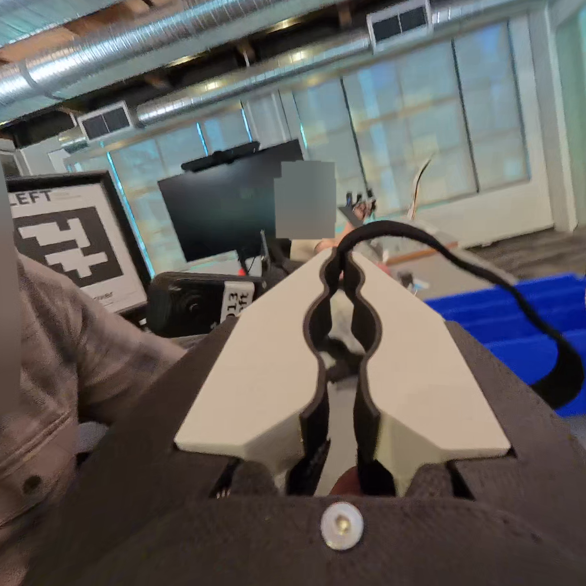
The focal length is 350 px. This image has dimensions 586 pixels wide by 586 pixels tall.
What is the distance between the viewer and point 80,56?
314.2cm

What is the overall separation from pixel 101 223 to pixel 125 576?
836 millimetres

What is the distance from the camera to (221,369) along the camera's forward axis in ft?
0.27

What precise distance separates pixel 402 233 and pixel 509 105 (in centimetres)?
562.3

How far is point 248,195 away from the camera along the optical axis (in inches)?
152.20

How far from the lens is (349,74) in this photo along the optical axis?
4643 mm

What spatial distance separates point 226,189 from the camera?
390.7cm

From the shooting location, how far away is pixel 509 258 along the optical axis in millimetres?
3710

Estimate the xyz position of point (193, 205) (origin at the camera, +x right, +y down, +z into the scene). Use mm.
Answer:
(-1062, -976, 4035)

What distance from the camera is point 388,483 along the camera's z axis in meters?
0.31

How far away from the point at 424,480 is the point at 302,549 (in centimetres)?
2.2

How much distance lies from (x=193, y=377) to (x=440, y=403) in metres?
0.05

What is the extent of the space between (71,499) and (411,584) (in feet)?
0.17

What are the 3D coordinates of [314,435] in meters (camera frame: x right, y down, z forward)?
(0.005, 0.030, 0.074)

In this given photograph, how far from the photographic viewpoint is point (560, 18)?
352.5cm

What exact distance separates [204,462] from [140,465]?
0.01 metres

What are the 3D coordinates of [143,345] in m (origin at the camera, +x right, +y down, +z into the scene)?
(-0.162, 0.057, 0.420)

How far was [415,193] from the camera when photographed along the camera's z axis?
7.170 feet
